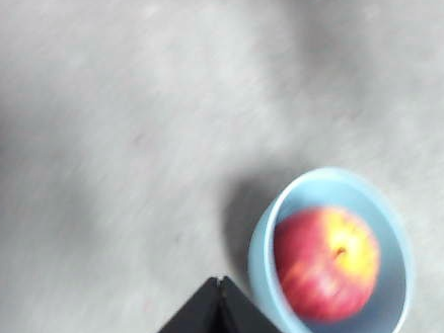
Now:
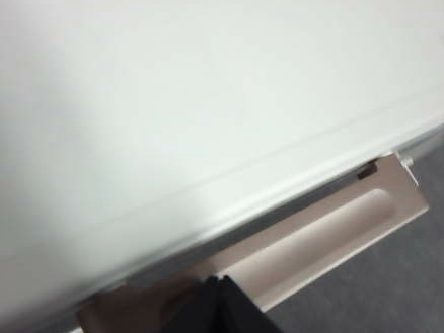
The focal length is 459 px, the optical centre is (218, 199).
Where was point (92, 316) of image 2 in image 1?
out of view
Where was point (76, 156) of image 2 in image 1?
out of view
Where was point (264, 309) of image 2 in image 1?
on the gripper
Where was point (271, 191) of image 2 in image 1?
out of view
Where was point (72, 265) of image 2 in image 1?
out of view
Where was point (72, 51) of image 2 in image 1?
out of view
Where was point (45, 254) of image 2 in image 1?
out of view
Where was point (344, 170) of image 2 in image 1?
out of view
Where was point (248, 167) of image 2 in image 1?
out of view
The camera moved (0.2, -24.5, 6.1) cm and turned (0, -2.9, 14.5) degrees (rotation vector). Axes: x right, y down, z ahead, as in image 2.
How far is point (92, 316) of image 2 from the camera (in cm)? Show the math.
Same point in image 1: out of view, so can't triangulate
Depth ≈ 12.4 cm
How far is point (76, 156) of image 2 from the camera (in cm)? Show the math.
Same point in image 1: out of view, so can't triangulate
Depth ≈ 12.0 cm
